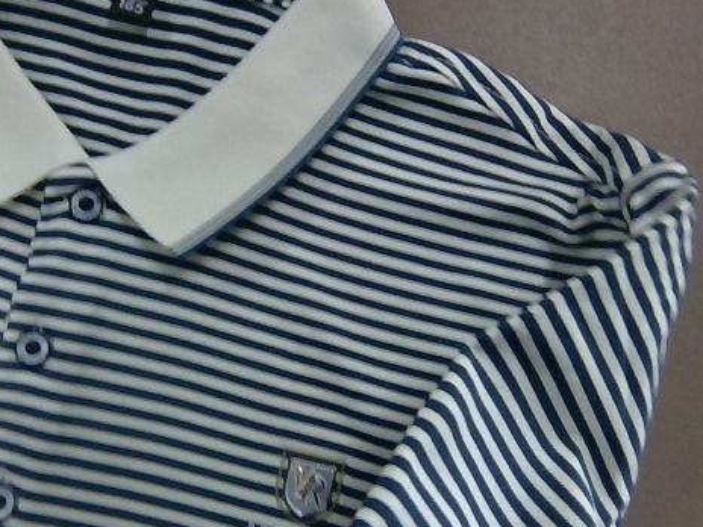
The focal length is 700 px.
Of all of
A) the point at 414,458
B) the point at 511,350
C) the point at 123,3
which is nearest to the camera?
the point at 414,458

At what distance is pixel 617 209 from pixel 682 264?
2.8 cm

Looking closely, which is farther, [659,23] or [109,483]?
[659,23]

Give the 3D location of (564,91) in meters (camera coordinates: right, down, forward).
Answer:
(0.075, -0.060, 0.254)

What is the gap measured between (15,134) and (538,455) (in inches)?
7.74

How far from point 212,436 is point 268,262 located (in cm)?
6.0

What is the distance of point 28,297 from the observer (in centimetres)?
22.4

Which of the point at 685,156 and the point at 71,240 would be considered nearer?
the point at 71,240

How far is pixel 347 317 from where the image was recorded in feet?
0.766

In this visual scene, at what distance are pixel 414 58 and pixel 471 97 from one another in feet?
0.079

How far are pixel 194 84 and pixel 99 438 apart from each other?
0.410 feet

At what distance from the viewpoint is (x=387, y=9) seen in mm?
248

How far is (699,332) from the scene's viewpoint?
0.794 ft

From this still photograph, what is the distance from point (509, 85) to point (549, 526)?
14.5 centimetres

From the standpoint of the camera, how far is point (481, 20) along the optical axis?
0.257 m

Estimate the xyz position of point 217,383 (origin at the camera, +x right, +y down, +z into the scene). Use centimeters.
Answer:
(-4.4, 4.0, 22.7)

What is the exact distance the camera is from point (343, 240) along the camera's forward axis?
0.783 ft

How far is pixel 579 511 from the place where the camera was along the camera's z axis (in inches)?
7.97

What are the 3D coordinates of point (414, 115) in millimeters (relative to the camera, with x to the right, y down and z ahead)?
(22, -52, 248)

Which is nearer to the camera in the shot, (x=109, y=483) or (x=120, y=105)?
(x=109, y=483)

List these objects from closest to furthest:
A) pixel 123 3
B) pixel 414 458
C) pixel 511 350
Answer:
pixel 414 458 → pixel 511 350 → pixel 123 3

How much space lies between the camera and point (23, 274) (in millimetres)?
226

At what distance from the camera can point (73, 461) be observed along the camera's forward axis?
217 millimetres
